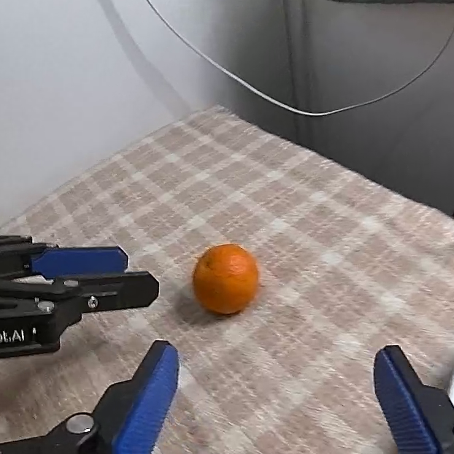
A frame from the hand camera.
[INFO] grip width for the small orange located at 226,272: 1.4 inches.
